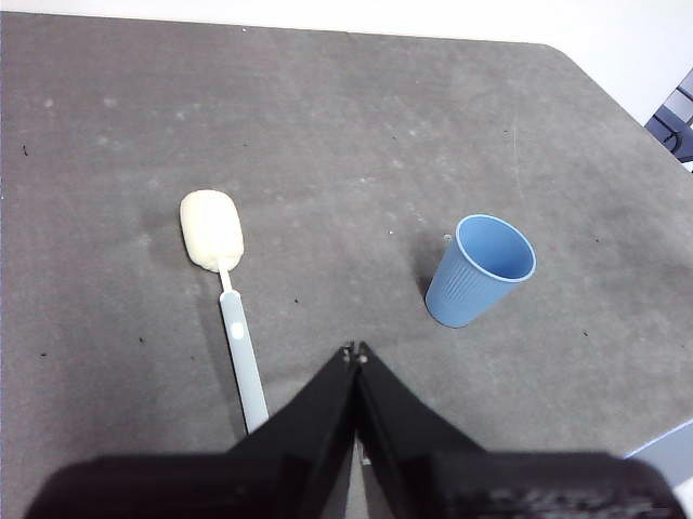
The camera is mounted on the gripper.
which way should the gripper go, right or left, to give the handle more room?
right
hey, quick one: which side does the cup need to scoot toward to be centred horizontally in the picture?
left
Hey, if I want the gripper to line up with the handle, should it head down or up in the picture?
down
From what you can see on screen, is the cup up or down from the handle?
up
